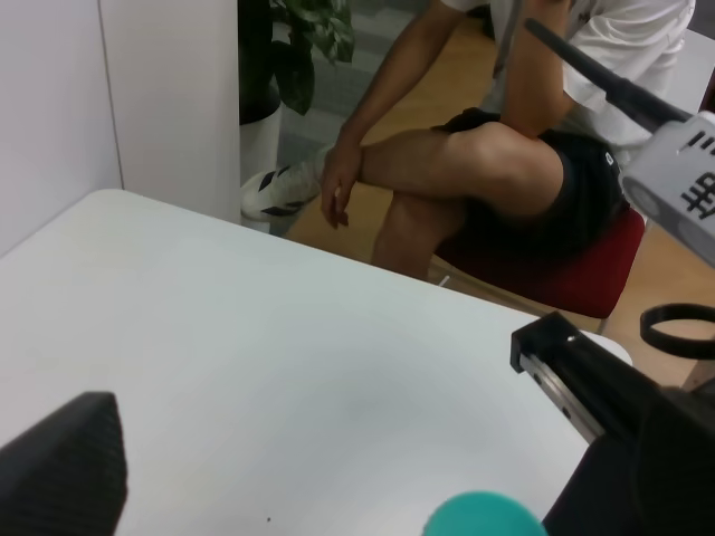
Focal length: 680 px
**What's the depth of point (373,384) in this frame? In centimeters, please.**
Around 55.9 cm.

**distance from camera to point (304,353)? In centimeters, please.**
Around 57.3 cm.

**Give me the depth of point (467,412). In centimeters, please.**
Around 55.3 cm.

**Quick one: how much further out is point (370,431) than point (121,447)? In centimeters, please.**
Around 40.1 cm.

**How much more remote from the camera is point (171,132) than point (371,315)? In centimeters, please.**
Around 19.6 cm.

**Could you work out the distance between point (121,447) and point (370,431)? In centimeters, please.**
Around 41.4 cm.

